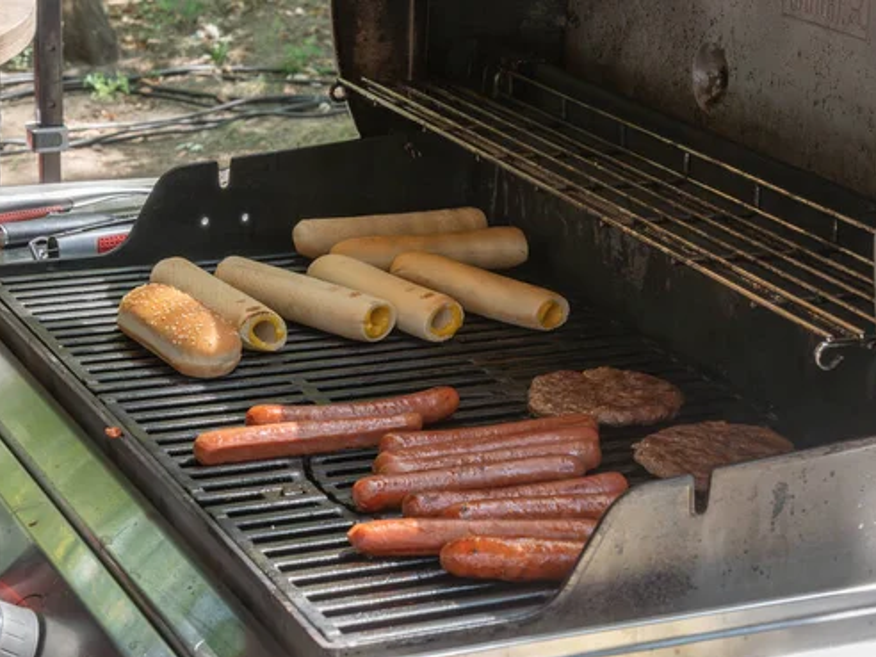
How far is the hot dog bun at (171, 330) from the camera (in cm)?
282.0
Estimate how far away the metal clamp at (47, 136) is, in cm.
492.6
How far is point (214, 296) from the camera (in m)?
3.006
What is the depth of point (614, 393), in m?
2.684
